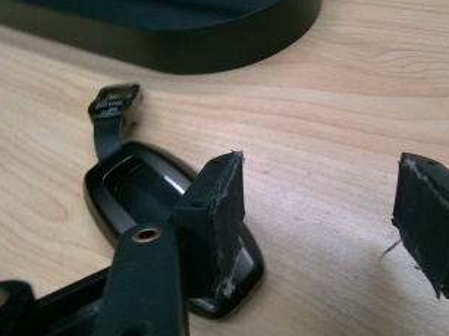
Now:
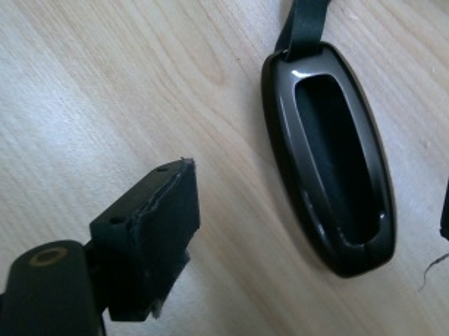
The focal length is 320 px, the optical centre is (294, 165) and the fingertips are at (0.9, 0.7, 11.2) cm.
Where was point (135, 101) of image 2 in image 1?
out of view
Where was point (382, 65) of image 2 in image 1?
[201, 138]
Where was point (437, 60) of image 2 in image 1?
[247, 112]
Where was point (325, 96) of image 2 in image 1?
[145, 178]
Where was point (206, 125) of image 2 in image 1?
[55, 257]
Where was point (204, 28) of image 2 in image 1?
[47, 187]
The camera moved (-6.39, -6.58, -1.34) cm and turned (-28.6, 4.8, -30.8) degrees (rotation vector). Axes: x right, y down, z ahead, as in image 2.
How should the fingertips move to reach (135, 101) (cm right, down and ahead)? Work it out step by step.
Same point in image 1: out of view, so can't triangulate
Estimated depth ≈ 12.2 cm
Right of the camera = (x - centre x) * depth / focal length = (135 - 294) * 12.2 / 320 = -6.1 cm
Down from the camera = (y - centre y) * depth / focal length = (101 - 165) * 12.2 / 320 = -2.4 cm
From the fingertips = (right, down, depth) - fingertips = (-6.1, -2.4, 12.2) - (0.9, 0.7, 11.2) = (-7.0, -3.1, 1.0) cm
If I closed now, would that point be between the fingertips? no
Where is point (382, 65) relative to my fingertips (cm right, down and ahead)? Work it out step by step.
Same point in image 1: (201, 138)
Lens distortion: small
With the camera's turn undone = (201, 138) rotated by (28.6, -4.8, 30.8) degrees = (231, -112)
Shift in y = -112 - 65 = -177 px
Pixels from centre = -112 - 165 = -277 px
Depth = (focal length * move down - pixels from centre * move ahead) / shift = (320 * (-6.58) - (-277) * (-1.34)) / (-177) = (-2105.6 - 371.18) / (-177) = -2476.78 / (-177) = 14.0 cm
Right of the camera = (x - centre x) * depth / focal length = (382 - 294) * 14.0 / 320 = 3.9 cm
Down from the camera = (y - centre y) * depth / focal length = (65 - 165) * 14.0 / 320 = -4.4 cm
From the fingertips = (right, down, depth) - fingertips = (3.9, -4.4, 14.0) - (0.9, 0.7, 11.2) = (3.0, -5.1, 2.8) cm
If I closed now, would that point be between the fingertips? no
